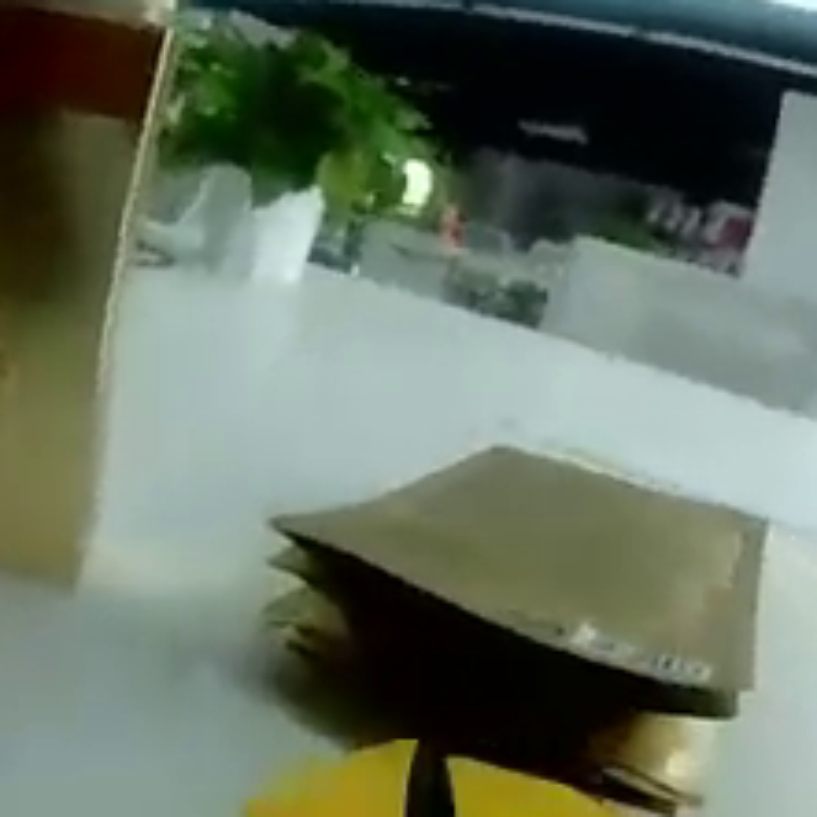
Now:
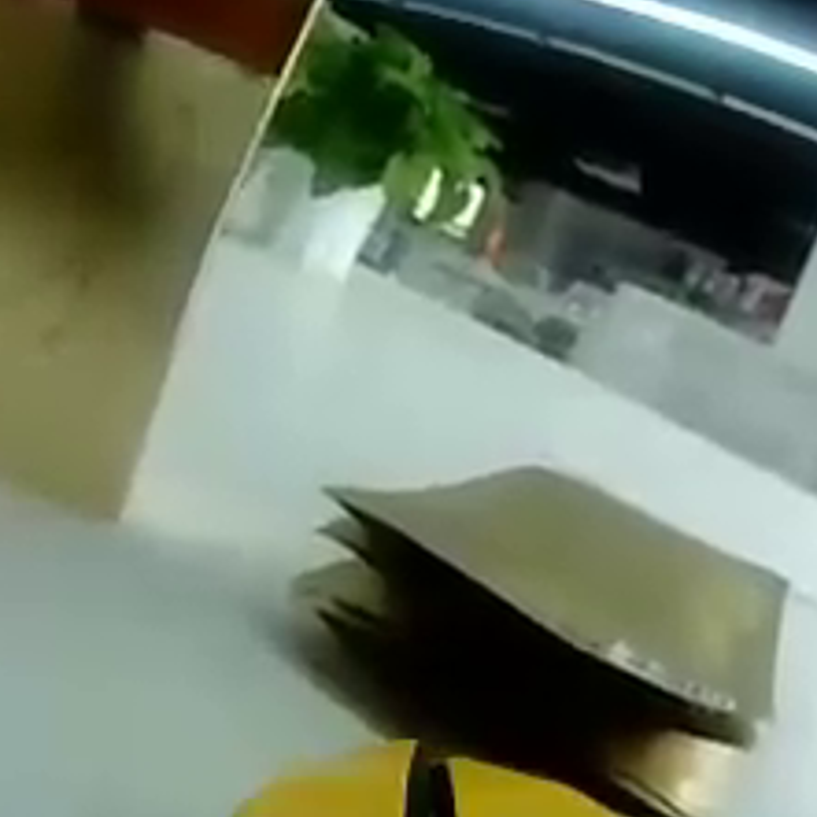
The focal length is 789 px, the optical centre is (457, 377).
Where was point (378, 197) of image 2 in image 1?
[318, 198]
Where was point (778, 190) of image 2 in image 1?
[730, 117]
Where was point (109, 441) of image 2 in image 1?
[60, 509]
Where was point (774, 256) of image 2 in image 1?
[732, 182]
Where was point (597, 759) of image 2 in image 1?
[578, 748]
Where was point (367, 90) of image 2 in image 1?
[289, 94]
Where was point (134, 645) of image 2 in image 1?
[113, 704]
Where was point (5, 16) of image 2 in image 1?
out of view
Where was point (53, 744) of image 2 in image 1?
out of view
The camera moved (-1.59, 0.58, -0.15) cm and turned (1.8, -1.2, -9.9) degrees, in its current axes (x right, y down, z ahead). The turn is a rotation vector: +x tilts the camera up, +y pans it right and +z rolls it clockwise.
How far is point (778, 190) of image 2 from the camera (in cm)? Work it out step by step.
Match in image 1: (730, 117)
Lens distortion: too large to triangulate
Estimated depth ≈ 543.9 cm
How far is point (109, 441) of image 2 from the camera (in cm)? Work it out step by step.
Match in image 1: (60, 509)
Lens distortion: too large to triangulate
Estimated depth ≈ 19.5 cm
